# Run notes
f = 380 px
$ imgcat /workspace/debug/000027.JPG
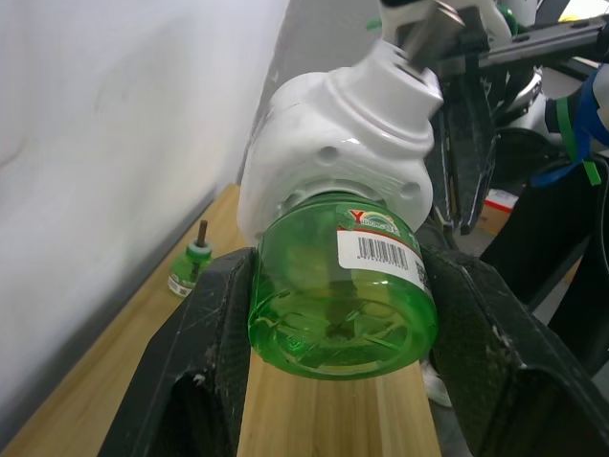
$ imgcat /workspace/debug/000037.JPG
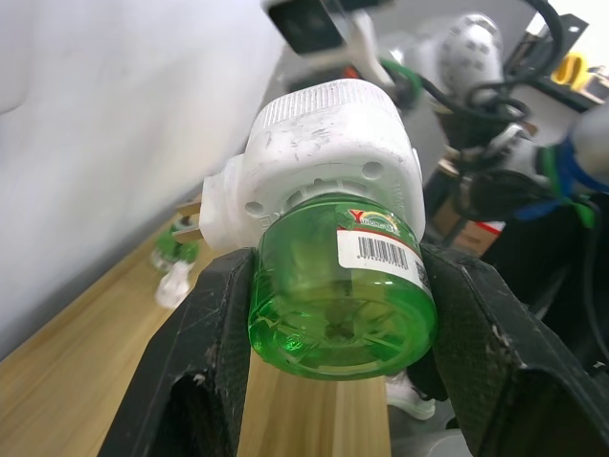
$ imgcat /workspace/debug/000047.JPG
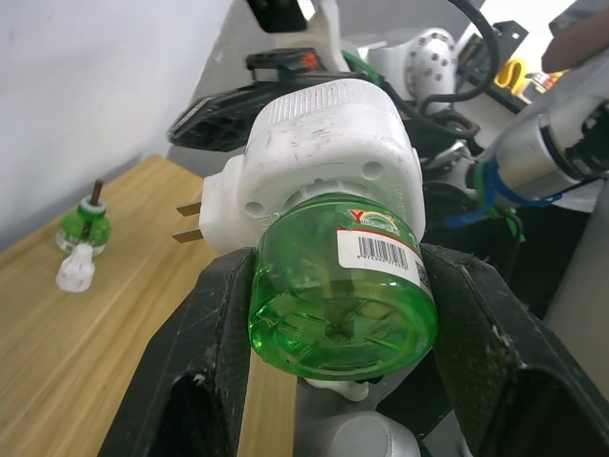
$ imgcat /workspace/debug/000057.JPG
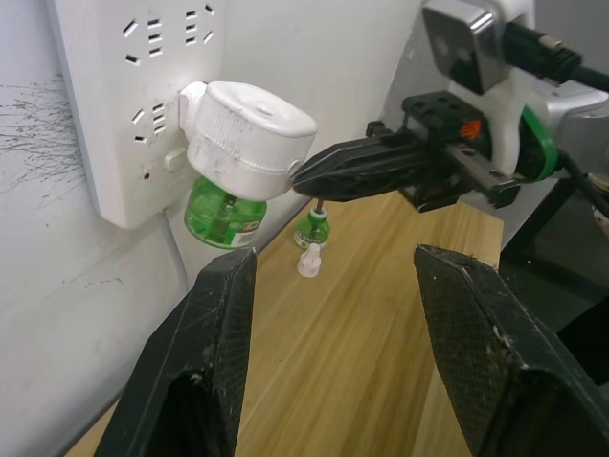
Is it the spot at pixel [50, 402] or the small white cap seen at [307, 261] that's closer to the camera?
the spot at pixel [50, 402]
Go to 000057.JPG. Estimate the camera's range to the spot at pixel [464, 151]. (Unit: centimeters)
19.0 cm
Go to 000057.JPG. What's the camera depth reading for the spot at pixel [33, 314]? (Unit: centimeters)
20.8 cm
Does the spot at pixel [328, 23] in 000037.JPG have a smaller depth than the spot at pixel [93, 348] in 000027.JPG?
yes
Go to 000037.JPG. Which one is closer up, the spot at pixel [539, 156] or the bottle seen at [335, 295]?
the bottle seen at [335, 295]
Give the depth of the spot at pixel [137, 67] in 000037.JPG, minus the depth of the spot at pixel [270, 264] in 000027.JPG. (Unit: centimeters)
18.7 cm
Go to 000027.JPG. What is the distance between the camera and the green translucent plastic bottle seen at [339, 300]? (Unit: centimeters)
7.5 cm
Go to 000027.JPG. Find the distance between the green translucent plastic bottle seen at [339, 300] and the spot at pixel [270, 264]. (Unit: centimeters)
1.8 cm
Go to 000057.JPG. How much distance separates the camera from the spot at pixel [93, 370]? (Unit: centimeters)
27.8 cm
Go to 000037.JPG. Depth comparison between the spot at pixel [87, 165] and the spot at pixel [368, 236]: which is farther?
the spot at pixel [87, 165]
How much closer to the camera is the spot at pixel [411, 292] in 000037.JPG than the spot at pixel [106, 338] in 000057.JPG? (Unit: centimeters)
20.1 cm
